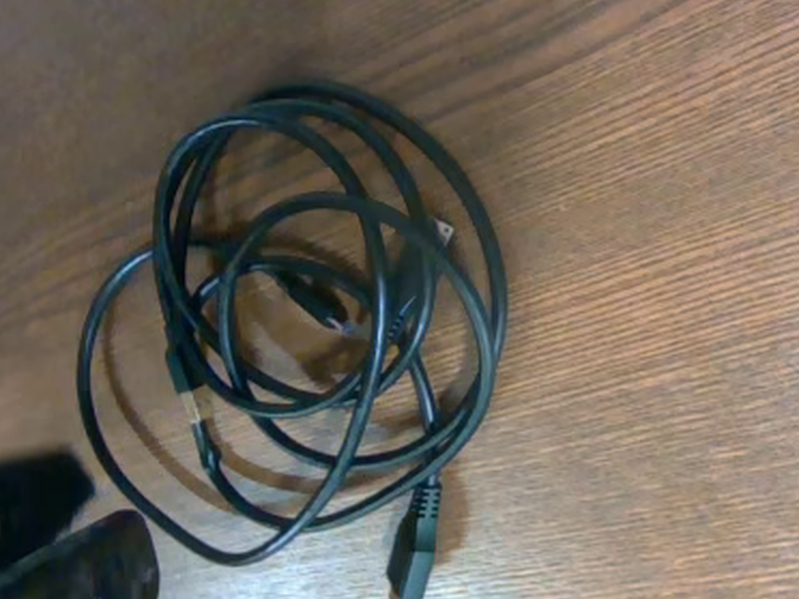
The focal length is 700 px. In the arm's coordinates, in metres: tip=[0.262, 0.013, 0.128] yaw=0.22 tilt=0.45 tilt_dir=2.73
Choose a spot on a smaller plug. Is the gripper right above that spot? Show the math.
Smaller plug: pixel (413, 546)
Going straight down, the gripper lands at: (658, 353)
Offset right in the picture ≈ -0.086 m
Offset up in the picture ≈ -0.082 m
Picture right, in the arm's axes = (cos(yaw), sin(yaw)) = (cos(0.22), sin(0.22)) = (0.976, 0.218)
Picture up, in the arm's axes = (-sin(yaw), cos(yaw)) = (-0.218, 0.976)
Move = offset right * picture right + offset up * picture up = -0.086 * (0.976, 0.218) + (-0.082) * (-0.218, 0.976) = (-0.066, -0.099) m
New position = tip + move = (0.262, 0.013) + (-0.066, -0.099) = (0.196, -0.086) m
Length of the move = sqrt((-0.066)^2 + (-0.099)^2) = 0.119 m
Lined up (within 0.02 m)? 0.119 >= 0.02, so no
